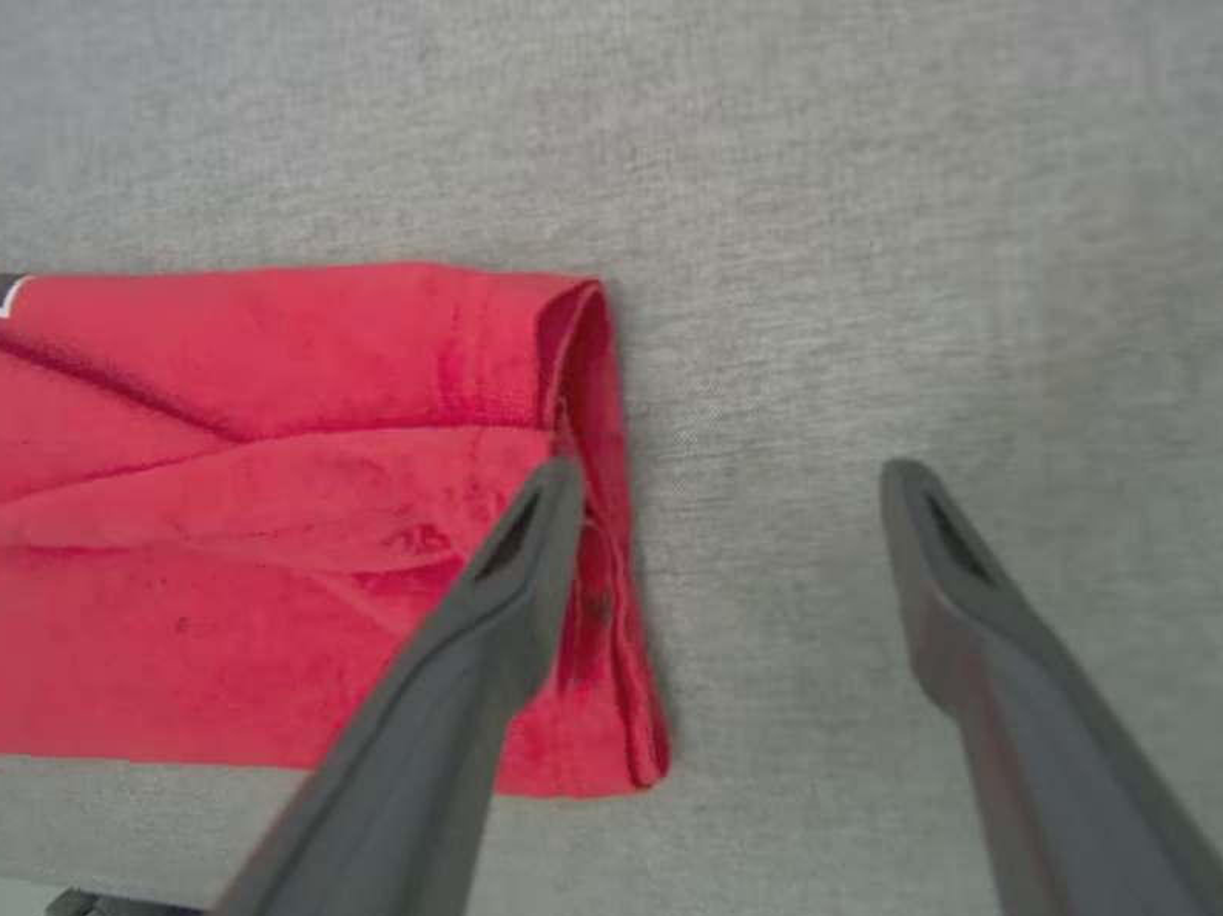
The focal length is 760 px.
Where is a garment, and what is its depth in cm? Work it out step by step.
Position in the image: (122, 495)
Edge pixels: (201, 275), (201, 762)
Apparent size = 762 − 275 = 487 px
Physical size ≈ 11.5 cm
Distance = focal length × physical size ÷ apparent size = 760 × 11.5 ÷ 487 = 17.9 cm
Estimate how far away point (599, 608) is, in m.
0.151
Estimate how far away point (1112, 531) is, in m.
0.136
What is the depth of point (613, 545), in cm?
15.2
